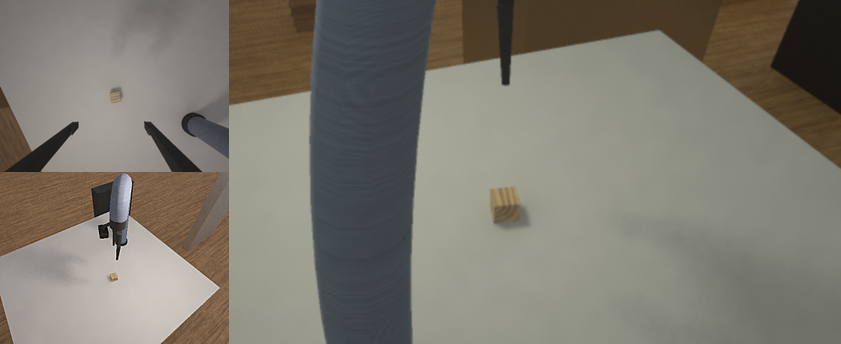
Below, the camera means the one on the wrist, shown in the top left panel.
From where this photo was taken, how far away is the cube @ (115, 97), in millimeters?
344 millimeters from the camera.

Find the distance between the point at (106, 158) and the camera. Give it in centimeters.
Roughly 38.6 centimeters.

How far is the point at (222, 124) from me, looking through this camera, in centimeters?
It's roughly 36.9 centimeters from the lens.

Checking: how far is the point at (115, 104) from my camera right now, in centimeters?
The depth is 38.3 centimeters.

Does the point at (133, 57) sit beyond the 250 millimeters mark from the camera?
yes

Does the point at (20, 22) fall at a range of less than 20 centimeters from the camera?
no

